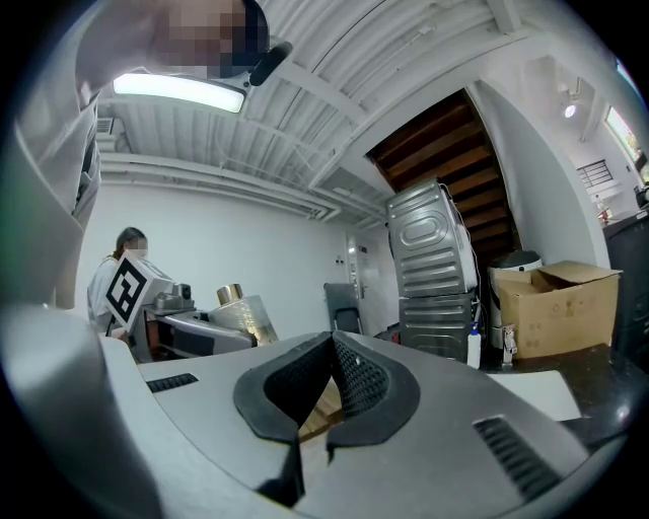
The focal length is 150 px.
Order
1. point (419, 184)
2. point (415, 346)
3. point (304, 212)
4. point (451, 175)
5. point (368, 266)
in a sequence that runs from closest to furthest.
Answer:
point (415, 346)
point (419, 184)
point (451, 175)
point (304, 212)
point (368, 266)

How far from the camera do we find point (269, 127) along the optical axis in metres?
1.101

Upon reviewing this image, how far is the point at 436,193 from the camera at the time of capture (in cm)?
88.8

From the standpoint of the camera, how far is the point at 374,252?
128.59 inches

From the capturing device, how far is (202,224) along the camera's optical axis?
1506 mm

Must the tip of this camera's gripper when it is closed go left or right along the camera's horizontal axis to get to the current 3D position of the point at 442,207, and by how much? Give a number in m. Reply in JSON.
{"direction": "right", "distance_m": 0.757}

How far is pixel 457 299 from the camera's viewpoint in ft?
2.436

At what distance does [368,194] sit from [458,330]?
238.4 cm

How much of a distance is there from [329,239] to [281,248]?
90.6cm

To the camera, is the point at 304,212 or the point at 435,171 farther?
the point at 304,212

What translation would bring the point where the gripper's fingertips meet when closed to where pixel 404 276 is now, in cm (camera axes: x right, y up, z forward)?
(55.1, -8.4, 94.6)

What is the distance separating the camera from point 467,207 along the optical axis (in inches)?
57.10

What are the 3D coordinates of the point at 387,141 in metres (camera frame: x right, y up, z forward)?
(0.651, 1.309, 1.412)

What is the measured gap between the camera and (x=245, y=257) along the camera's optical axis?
1759 mm

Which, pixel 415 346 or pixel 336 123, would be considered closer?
pixel 415 346

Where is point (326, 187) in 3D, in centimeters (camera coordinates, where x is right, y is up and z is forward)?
(-5.8, 105.8, 216.1)

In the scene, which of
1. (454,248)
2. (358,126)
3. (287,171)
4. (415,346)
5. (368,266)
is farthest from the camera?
(368,266)

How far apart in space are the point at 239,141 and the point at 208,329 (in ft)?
6.748

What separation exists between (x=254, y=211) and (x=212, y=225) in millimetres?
592

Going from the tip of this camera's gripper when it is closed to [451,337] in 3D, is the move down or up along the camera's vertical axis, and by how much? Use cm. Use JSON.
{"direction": "down", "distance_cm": 43.7}

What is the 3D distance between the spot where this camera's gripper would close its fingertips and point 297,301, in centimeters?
206.0

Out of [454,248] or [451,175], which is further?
[451,175]

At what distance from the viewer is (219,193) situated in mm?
1603

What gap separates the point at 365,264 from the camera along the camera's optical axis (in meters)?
2.961

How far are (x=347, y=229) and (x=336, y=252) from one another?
612 millimetres

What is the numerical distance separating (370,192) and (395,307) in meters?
2.627

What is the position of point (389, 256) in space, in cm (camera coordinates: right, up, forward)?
(147.3, 1.7, 360.3)
